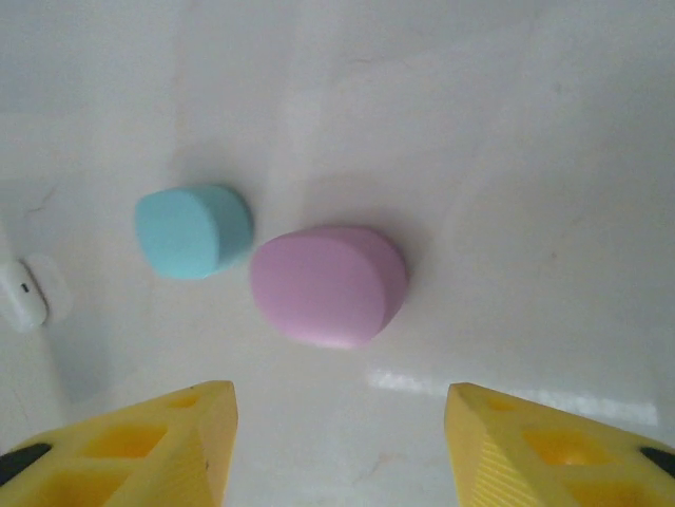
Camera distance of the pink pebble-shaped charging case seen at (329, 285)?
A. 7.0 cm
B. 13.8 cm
B
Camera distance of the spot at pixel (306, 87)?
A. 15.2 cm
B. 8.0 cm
A
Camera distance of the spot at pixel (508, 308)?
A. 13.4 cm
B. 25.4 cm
A
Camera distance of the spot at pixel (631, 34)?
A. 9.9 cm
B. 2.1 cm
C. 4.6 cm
A
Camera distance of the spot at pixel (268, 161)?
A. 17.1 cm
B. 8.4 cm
A
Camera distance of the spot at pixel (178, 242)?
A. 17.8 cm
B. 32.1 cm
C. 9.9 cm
A
